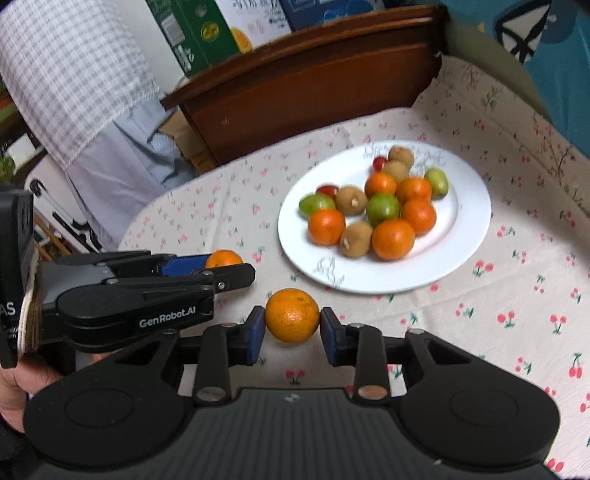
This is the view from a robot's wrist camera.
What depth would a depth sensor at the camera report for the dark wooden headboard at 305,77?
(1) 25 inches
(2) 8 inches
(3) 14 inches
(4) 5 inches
(3)
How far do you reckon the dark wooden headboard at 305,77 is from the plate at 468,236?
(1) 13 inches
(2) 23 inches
(1)
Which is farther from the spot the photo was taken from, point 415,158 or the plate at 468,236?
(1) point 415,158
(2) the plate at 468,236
(1)
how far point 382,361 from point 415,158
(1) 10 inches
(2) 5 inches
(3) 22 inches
(1)
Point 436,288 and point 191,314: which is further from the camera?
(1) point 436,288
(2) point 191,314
(1)
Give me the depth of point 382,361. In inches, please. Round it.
3 inches
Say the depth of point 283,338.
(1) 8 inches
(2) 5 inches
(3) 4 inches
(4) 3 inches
(2)
